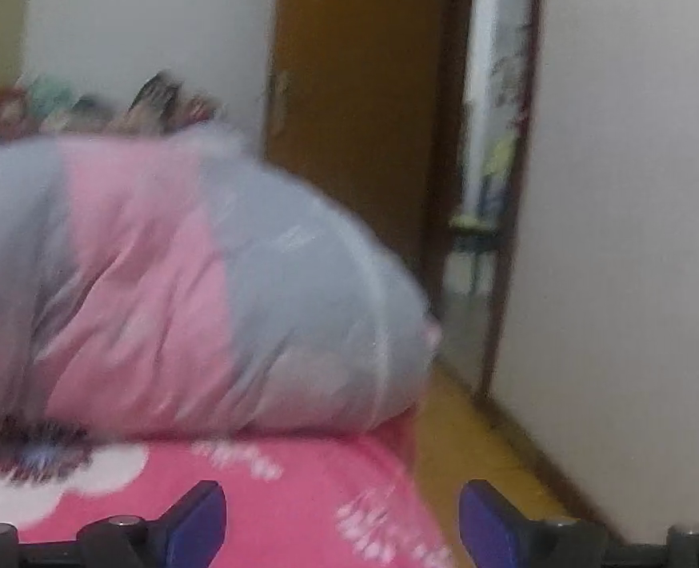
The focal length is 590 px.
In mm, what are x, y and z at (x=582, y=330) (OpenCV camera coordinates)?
(566, 104, 1375)

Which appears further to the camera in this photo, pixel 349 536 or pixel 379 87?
pixel 379 87

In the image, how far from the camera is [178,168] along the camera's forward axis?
1.943ft

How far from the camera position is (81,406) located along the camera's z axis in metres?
0.492

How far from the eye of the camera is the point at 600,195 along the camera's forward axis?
1.318 m

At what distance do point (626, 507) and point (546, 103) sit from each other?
106.8cm

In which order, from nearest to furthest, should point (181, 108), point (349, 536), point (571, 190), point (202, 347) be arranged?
point (349, 536)
point (202, 347)
point (571, 190)
point (181, 108)

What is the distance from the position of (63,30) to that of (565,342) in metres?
1.975

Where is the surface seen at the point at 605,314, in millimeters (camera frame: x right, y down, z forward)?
(588, 59, 1287)

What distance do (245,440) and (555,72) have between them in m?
1.362

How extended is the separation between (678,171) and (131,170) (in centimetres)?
100.5

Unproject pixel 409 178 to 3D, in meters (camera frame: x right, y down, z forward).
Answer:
(0.219, -0.395, 2.195)

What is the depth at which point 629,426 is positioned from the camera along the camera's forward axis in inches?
45.86

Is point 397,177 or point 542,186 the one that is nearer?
point 542,186

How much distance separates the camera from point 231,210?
0.615 m

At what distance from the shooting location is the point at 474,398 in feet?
6.155

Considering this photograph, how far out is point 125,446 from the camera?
0.526 meters

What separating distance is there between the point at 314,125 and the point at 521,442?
1.156 metres

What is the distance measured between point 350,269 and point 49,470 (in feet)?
1.147

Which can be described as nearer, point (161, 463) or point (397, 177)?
point (161, 463)

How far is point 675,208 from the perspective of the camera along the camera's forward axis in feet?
3.484

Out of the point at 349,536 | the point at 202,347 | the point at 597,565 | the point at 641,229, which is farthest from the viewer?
the point at 641,229

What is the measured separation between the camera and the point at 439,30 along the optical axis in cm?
208.7
